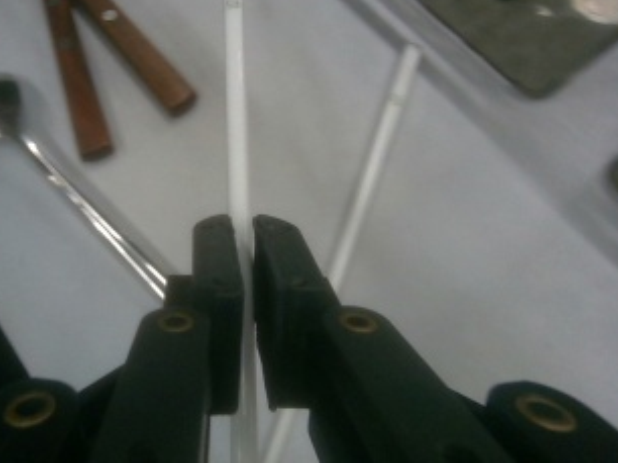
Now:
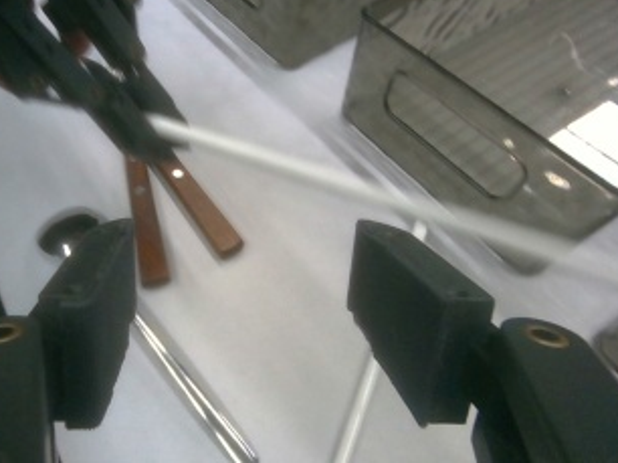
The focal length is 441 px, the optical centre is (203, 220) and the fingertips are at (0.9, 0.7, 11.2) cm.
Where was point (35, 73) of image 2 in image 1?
out of view
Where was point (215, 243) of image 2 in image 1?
[162, 98]
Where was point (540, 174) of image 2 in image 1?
out of view
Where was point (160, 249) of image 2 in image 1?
[98, 114]
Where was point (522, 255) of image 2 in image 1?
[533, 76]
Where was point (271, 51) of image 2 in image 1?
out of view
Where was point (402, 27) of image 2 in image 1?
out of view
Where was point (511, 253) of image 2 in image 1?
[522, 75]
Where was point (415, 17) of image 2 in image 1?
out of view
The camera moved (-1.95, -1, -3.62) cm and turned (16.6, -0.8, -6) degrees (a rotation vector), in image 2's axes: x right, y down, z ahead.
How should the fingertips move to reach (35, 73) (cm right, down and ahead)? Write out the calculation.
In image 1: out of view, so can't triangulate
Depth ~ 16.7 cm
Right of the camera = (x - centre x) * depth / focal length = (35 - 203) * 16.7 / 441 = -6.4 cm
Down from the camera = (y - centre y) * depth / focal length = (73 - 220) * 16.7 / 441 = -5.6 cm
From the fingertips = (right, down, depth) - fingertips = (-6.4, -5.6, 16.7) - (0.9, 0.7, 11.2) = (-7.3, -6.3, 5.5) cm
Between the fingers? no
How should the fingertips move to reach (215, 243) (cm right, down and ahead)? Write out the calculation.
In image 1: (162, 98)
Lens distortion: small
Without the rotation = (162, 98) rotated by (-16.6, 0.8, 6) degrees = (176, 225)
Parallax in x = 176 - 215 = -39 px
Pixels from centre = 176 - 203 = -27 px
Depth = (focal length * move right - pixels from centre * move ahead) / parallax = (441 * (-1.95) - (-27) * (-3.62)) / (-39) = (-859.95 - 97.74) / (-39) = -957.69 / (-39) = 24.6 cm
Right of the camera = (x - centre x) * depth / focal length = (215 - 203) * 24.6 / 441 = 0.7 cm
Down from the camera = (y - centre y) * depth / focal length = (243 - 220) * 24.6 / 441 = 1.3 cm
From the fingertips = (right, down, depth) - fingertips = (0.7, 1.3, 24.6) - (0.9, 0.7, 11.2) = (-0.2, 0.6, 13.4) cm
Between the fingers? no
